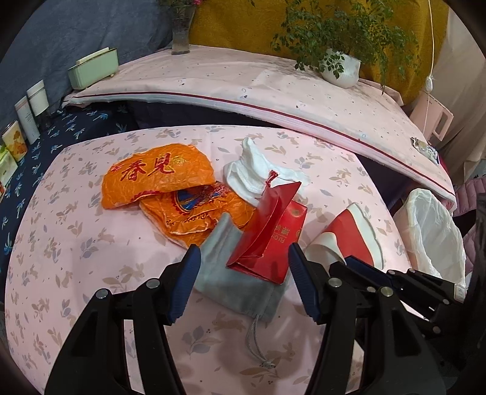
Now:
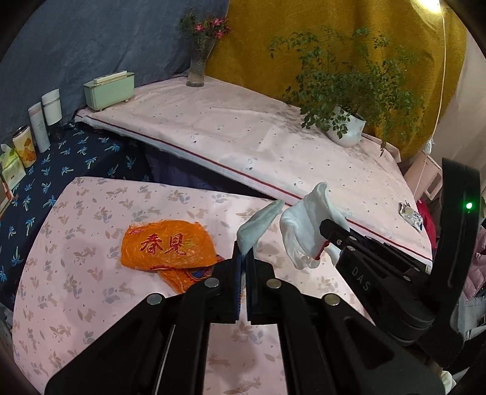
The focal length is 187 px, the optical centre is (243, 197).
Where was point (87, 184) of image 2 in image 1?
[74, 149]
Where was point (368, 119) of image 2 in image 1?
[363, 59]
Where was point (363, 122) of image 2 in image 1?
[358, 61]
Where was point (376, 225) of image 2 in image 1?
[393, 150]
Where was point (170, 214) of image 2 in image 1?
hidden
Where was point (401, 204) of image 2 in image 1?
[413, 138]
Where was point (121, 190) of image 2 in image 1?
[107, 143]
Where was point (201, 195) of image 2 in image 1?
[193, 128]
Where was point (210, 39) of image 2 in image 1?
[190, 7]
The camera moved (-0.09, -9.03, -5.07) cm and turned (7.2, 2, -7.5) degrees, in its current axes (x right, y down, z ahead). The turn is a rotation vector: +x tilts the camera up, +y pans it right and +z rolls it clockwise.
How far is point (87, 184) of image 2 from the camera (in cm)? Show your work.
Same point in image 1: (74, 149)
Lens distortion: too large to triangulate
Depth by eye ≈ 32.8 cm
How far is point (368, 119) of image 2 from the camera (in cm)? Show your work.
Same point in image 1: (363, 59)
Lens distortion: too large to triangulate
Depth by eye ≈ 57.6 cm
